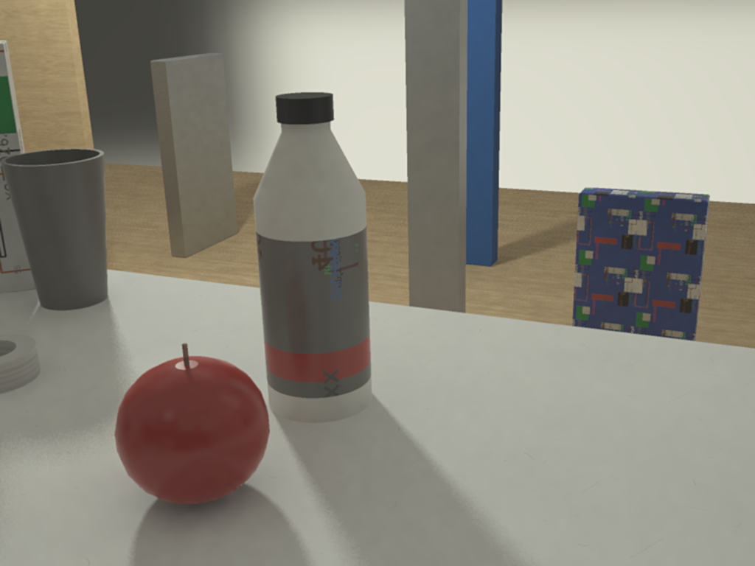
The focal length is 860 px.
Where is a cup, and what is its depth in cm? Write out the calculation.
Location: (62, 223)
Endpoints: (51, 150), (60, 309)
Size in the image = √((60 - 51)² + (309 - 150)²) = 159 px
Real size ≈ 12.7 cm
Depth = focal length · real size / size in the image = 860 · 12.7 / 159 = 68.7 cm
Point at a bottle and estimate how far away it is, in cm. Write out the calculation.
Location: (312, 268)
Endpoints: (305, 92), (318, 422)
Size in the image = √((318 - 305)² + (422 - 92)²) = 330 px
Real size ≈ 17.8 cm
Depth = focal length · real size / size in the image = 860 · 17.8 / 330 = 46.4 cm
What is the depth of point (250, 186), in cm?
535.8
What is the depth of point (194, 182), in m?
3.905
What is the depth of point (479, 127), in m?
3.491
